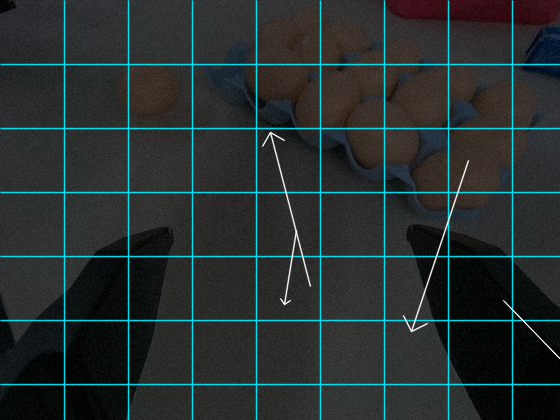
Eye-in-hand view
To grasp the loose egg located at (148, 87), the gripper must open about 4.8 centimeters.
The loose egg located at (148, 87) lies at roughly 26.3 centimeters from the camera.
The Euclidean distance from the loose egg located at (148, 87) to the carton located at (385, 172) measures 18.7 centimeters.
